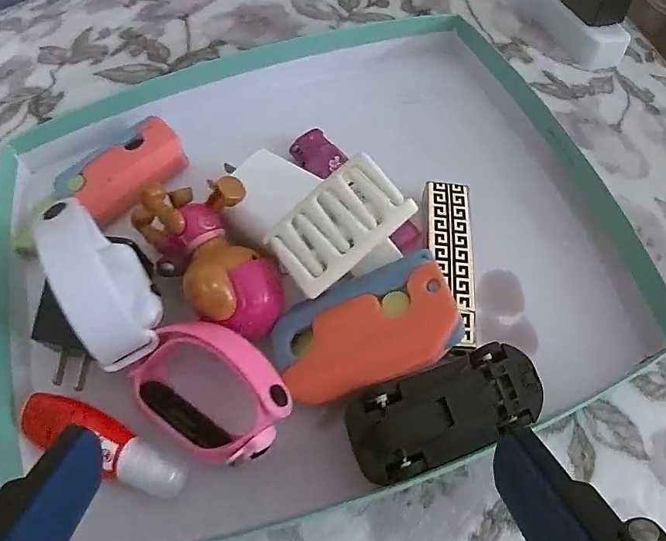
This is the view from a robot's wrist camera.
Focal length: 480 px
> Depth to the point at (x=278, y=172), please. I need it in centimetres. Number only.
20.5
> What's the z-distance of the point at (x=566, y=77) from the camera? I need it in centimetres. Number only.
28.2
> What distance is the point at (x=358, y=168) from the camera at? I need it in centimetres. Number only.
16.8
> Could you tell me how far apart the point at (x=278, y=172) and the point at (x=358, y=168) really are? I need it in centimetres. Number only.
5.0
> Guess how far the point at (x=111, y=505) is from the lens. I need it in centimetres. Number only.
16.2
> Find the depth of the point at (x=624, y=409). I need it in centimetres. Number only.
18.1
